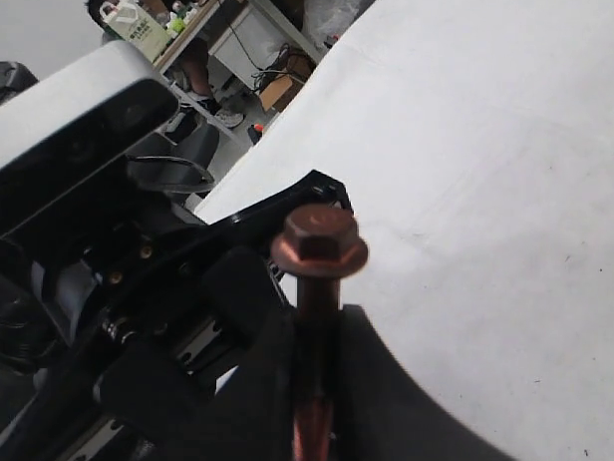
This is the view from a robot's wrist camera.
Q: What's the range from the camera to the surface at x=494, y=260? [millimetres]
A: 264 mm.
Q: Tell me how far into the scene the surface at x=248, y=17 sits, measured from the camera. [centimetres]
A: Somewhere near 252.9 cm.
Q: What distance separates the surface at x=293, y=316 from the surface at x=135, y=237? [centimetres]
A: About 6.6 cm.
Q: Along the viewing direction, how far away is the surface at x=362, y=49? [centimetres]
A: The surface at x=362, y=49 sits about 57.4 cm away.
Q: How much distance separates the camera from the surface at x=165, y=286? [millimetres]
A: Depth: 139 mm.
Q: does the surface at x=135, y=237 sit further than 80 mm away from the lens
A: Yes
